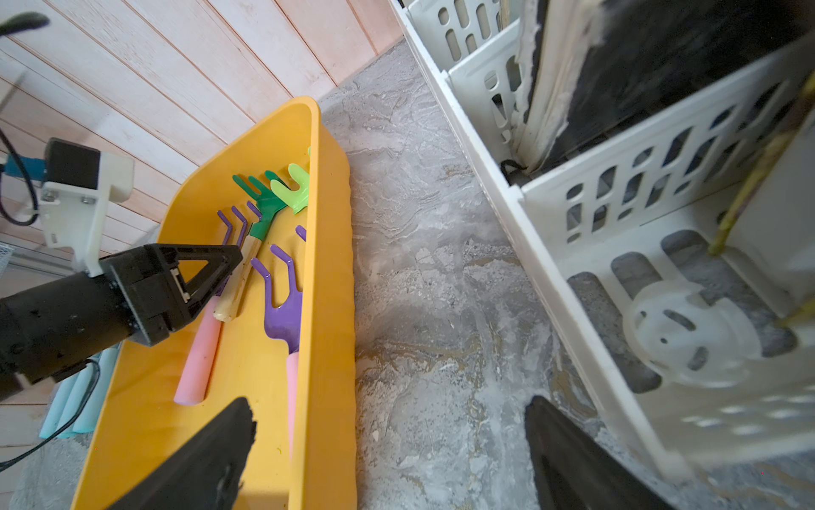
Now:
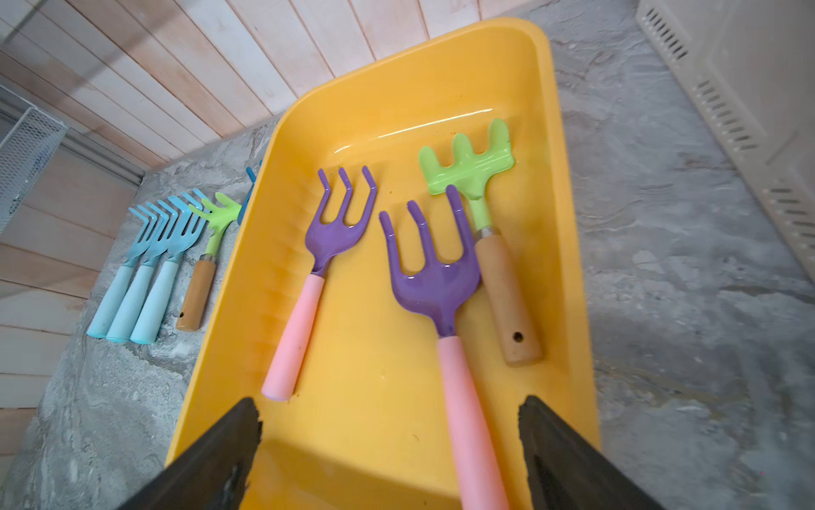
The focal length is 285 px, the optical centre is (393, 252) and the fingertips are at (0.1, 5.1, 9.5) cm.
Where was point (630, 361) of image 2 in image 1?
[414, 340]
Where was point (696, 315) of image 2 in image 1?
[451, 291]
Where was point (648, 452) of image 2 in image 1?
[424, 410]
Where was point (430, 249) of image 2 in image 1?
[293, 283]
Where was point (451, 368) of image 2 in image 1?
[292, 376]
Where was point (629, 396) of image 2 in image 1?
[413, 368]
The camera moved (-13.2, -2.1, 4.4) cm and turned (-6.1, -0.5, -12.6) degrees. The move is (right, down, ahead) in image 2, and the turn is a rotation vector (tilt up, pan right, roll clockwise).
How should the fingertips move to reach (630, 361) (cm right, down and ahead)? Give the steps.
Same point in image 1: (414, 340)
Lens distortion: small
Corrected for the turn = (414, 340) rotated by (6.1, 0.5, 12.6) degrees = (400, 311)
Disparity in x = 400 − 630 = -230 px
Pixels from centre = 400 − 393 = 7 px
Depth = (focal length × move right − pixels from centre × move ahead) / disparity = (285 × (-13.2) − 7 × 4.4) / (-230) = (-3762 − 30.8) / (-230) = -3792.8 / (-230) = 16.5 cm
Right of the camera ≈ 13.8 cm
Down from the camera ≈ 5.9 cm
From the fingertips = (right, down, depth) − fingertips = (13.8, 5.9, 16.5) − (0.1, 5.1, 9.5) = (13.7, 0.8, 7.0) cm
Between the fingers? no
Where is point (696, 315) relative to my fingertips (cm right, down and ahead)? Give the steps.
Same point in image 1: (451, 291)
Lens distortion: small
Corrected for the turn = (451, 291) rotated by (6.1, 0.5, 12.6) degrees = (446, 273)
Disparity in x = 446 − 696 = -250 px
Pixels from centre = 446 − 393 = 53 px
Depth = (focal length × move right − pixels from centre × move ahead) / disparity = (285 × (-13.2) − 53 × 4.4) / (-250) = (-3762 − 233.2) / (-250) = -3995.2 / (-250) = 16.0 cm
Right of the camera ≈ 17.1 cm
Down from the camera ≈ 3.3 cm
From the fingertips = (right, down, depth) − fingertips = (17.1, 3.3, 16.0) − (0.1, 5.1, 9.5) = (17.0, -1.8, 6.5) cm
Between the fingers? no
